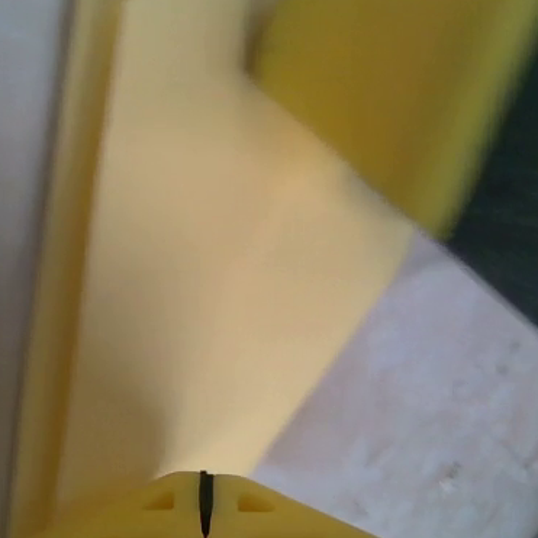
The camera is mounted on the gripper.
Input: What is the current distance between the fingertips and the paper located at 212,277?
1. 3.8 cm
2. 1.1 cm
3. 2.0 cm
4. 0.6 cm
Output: 1
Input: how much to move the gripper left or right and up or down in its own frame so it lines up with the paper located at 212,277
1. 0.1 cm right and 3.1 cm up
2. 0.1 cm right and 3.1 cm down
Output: 1
